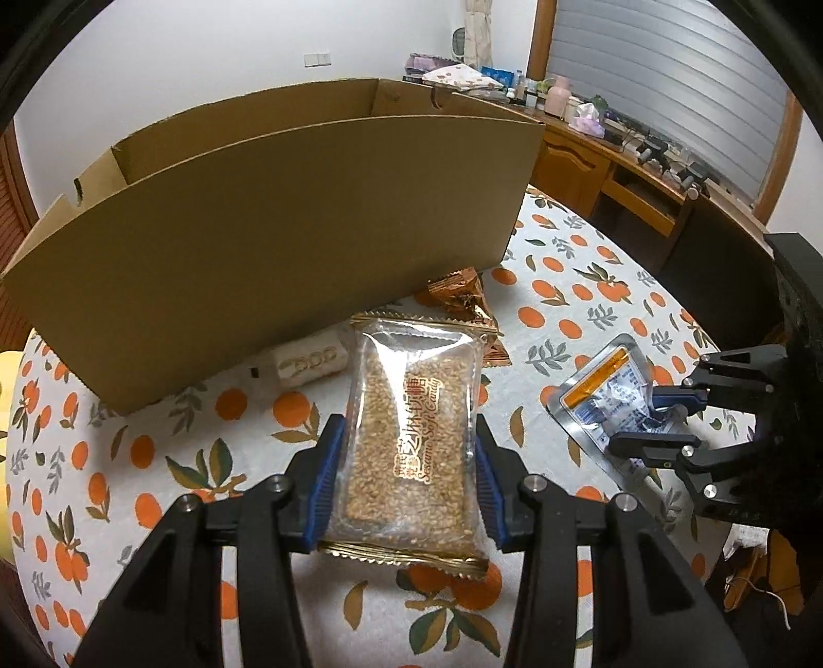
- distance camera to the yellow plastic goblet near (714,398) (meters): not in the image
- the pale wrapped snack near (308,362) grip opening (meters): 0.024
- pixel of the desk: (566,287)
